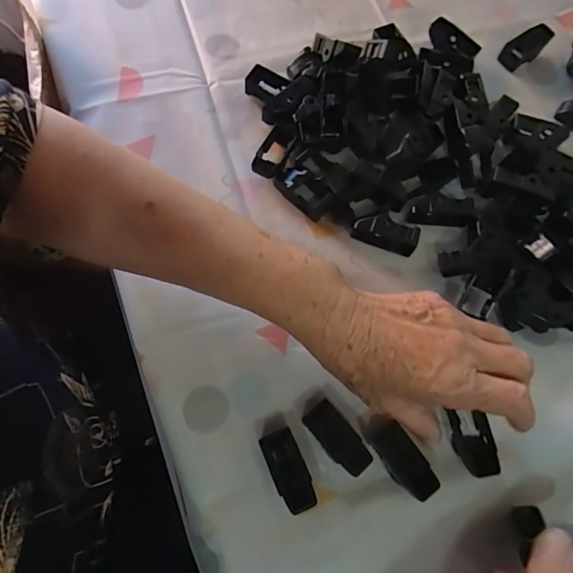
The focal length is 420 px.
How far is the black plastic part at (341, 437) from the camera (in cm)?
28.6
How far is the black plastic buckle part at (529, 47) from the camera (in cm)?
40.0
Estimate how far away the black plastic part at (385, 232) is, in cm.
32.9
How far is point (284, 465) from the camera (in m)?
0.27
